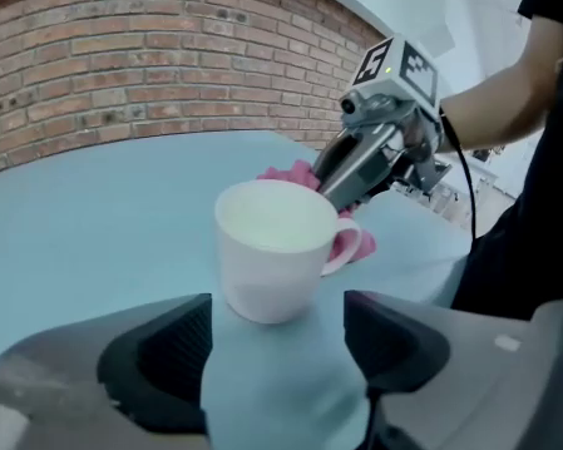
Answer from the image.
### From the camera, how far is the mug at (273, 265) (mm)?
about 106 mm

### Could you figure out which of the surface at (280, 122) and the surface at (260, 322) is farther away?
the surface at (280, 122)

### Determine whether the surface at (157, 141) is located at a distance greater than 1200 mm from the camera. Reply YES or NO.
NO

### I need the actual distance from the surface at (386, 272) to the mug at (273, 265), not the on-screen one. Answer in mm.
about 164 mm

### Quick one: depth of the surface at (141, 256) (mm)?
about 179 mm

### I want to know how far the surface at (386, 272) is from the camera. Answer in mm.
about 206 mm

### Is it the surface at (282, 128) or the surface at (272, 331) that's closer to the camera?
the surface at (272, 331)

